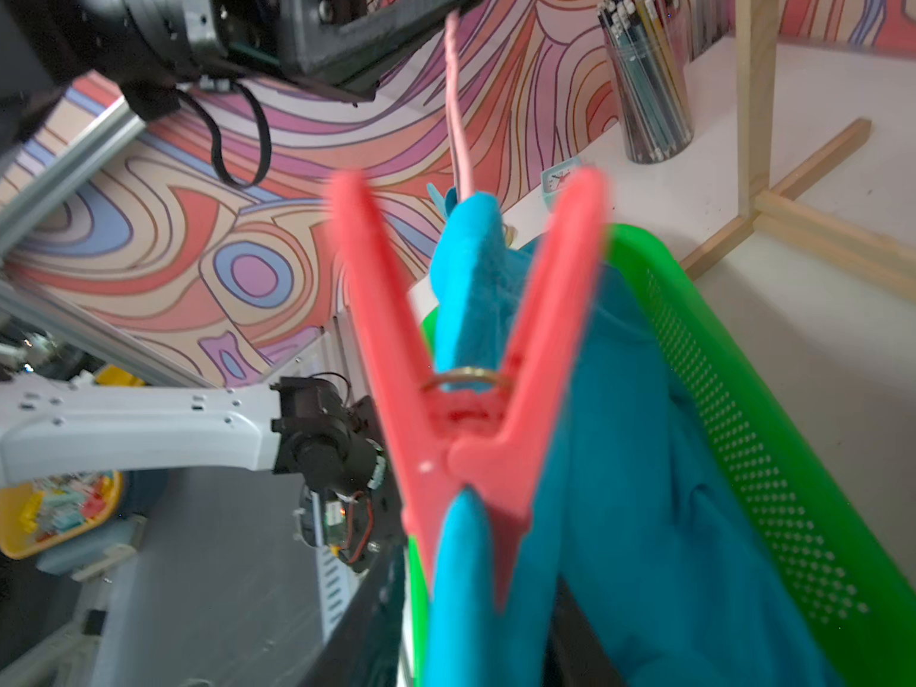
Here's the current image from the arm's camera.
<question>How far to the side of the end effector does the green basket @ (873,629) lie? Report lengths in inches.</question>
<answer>Right 7.4 in.</answer>
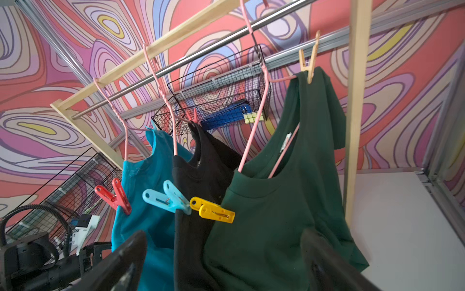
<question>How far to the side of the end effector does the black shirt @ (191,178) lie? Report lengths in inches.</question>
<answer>Left 2.1 in.</answer>
